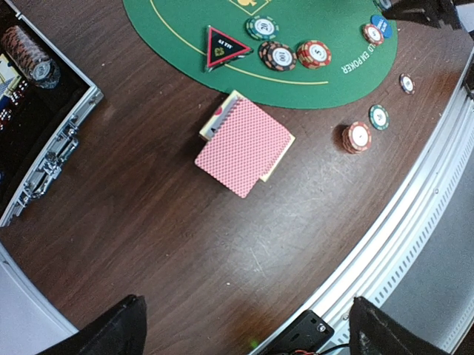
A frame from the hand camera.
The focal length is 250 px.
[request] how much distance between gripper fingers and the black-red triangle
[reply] About 28.6 centimetres from the black-red triangle.
